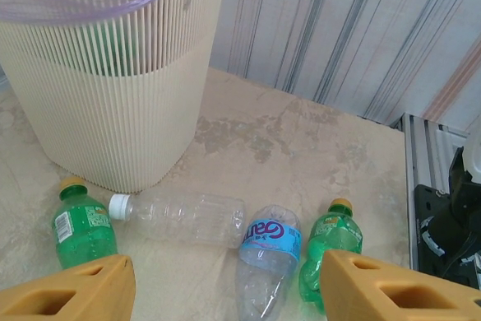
If you cut the photo in half but wanted to keep the green bottle located at (83, 232), which half would you throw away, left or right?
Answer: right
If someone wants to set a spoon beside the green bottle located at (83, 232) on the same side as the gripper, which side, left or right, in the camera's view should they use?
Answer: right
Suppose the planner flips the frame vertically. Which side, right or left, holds the white cap located at (118, 202)?
Answer: left
